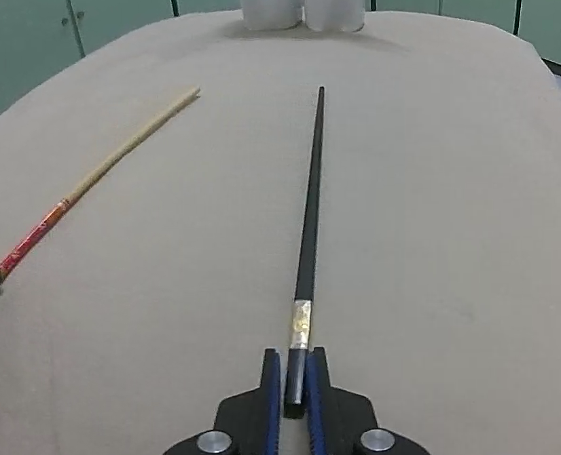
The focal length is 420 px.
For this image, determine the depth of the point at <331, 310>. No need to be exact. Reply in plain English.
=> That's 15 centimetres.
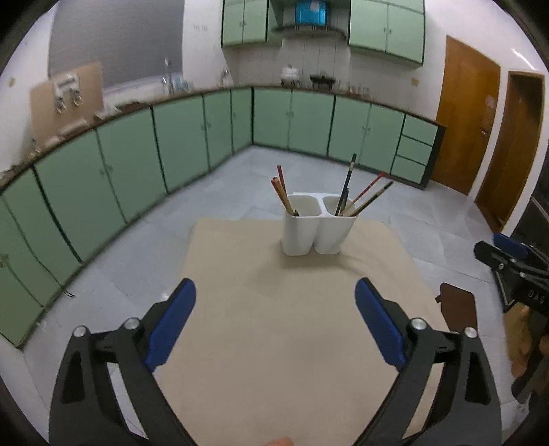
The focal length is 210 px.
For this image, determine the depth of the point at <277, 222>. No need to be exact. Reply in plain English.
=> That's 56 centimetres.
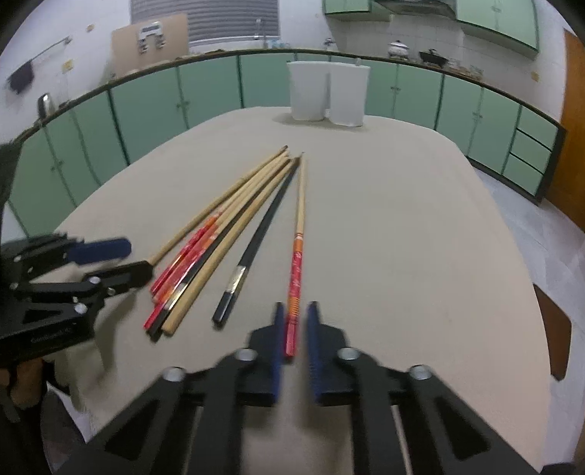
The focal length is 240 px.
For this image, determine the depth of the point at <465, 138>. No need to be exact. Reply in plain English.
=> That's 152 centimetres.
